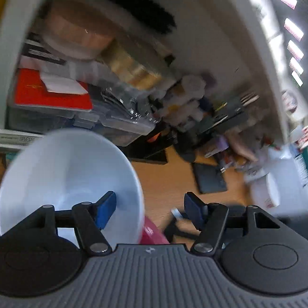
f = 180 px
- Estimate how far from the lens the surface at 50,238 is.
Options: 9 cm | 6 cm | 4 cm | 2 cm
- 6 cm
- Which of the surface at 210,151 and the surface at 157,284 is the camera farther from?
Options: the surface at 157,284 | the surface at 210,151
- the surface at 210,151
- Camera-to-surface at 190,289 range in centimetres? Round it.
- 4 cm.
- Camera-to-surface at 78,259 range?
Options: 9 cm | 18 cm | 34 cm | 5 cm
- 5 cm
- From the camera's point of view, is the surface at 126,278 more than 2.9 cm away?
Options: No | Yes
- Yes
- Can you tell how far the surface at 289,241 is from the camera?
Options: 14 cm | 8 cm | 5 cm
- 5 cm
